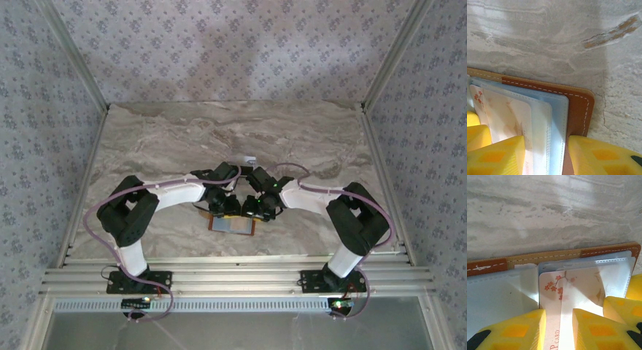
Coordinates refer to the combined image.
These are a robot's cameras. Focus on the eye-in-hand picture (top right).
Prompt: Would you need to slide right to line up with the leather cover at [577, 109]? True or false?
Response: true

